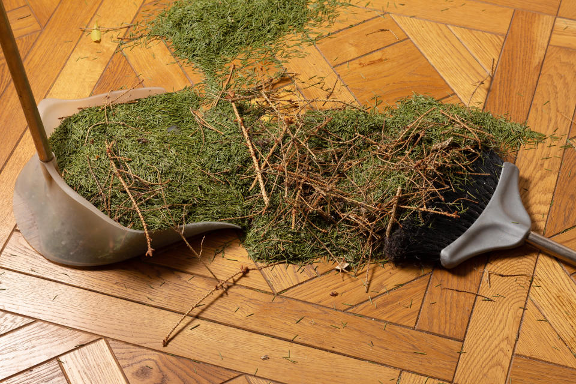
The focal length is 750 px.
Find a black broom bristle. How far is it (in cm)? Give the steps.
Pixel: (445, 227)
Opposite edges: (395, 263), (501, 164)
Size in pixels = √((501 − 395)² + (263 − 164)²) = 145 px
Actual size ≈ 21.0 cm
Distance = focal length × actual size ÷ size in pixels = 750 × 21.0 ÷ 145 = 108.6 cm
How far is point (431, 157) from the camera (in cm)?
108.9
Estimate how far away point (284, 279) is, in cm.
109.7
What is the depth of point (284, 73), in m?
1.26
